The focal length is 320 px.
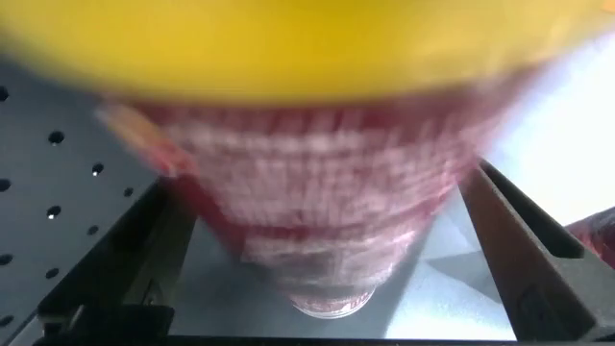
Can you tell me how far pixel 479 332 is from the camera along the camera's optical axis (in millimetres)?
185

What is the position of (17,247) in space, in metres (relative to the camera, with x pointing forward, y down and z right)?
(0.131, 0.030, -0.123)

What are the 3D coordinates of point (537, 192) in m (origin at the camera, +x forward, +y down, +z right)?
(0.230, 0.012, 0.171)

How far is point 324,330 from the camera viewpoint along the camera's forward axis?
190 mm

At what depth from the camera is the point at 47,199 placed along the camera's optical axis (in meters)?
0.134

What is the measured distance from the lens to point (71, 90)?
12.4 centimetres

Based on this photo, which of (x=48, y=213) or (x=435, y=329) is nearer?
(x=48, y=213)

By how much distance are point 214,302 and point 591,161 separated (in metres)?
0.298

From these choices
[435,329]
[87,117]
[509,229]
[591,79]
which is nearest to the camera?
[509,229]

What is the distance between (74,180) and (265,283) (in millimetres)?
123

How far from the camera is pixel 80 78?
0.126 metres

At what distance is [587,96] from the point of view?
275 mm

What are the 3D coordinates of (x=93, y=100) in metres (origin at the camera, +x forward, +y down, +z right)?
(0.133, -0.033, -0.091)

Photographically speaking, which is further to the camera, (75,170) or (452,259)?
(452,259)

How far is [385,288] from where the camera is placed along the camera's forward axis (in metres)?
0.201

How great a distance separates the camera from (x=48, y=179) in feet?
0.431

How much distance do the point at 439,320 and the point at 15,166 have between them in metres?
0.224

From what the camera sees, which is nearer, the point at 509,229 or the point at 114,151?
the point at 509,229

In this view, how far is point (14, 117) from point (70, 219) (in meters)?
0.055

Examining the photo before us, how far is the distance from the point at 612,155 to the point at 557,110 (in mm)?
53

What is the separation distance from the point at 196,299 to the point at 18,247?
100 millimetres

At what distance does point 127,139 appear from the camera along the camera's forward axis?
0.511ft

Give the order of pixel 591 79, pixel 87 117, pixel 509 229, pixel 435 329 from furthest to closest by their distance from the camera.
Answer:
pixel 591 79
pixel 435 329
pixel 87 117
pixel 509 229
